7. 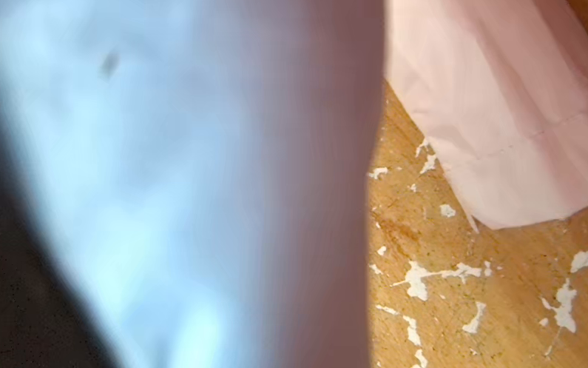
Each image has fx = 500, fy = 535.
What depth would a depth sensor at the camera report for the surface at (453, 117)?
234 mm.
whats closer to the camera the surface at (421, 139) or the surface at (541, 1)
The surface at (541, 1).
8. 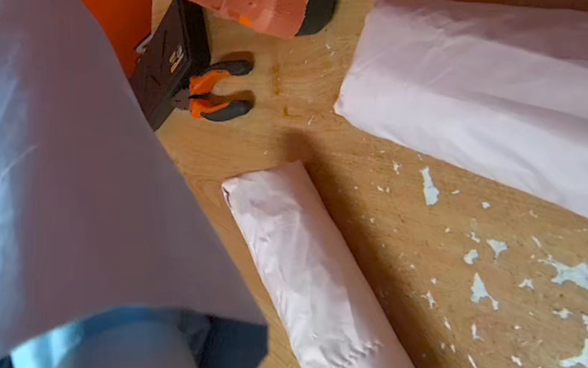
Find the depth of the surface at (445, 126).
253 mm.
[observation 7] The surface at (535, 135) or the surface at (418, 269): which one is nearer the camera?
The surface at (535, 135).
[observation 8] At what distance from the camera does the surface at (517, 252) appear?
283 mm.
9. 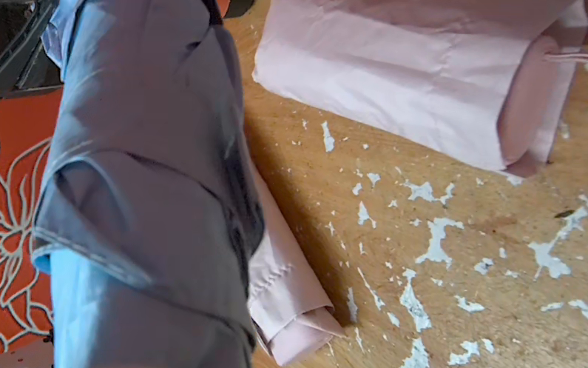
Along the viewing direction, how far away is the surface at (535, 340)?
280 mm.
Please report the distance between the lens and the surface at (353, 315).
367 mm.
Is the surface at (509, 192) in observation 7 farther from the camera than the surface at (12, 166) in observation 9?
No.
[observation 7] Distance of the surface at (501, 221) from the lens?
239 mm.
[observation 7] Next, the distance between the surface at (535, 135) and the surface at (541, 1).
49 mm.
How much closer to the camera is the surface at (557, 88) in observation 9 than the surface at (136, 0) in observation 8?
448 mm.
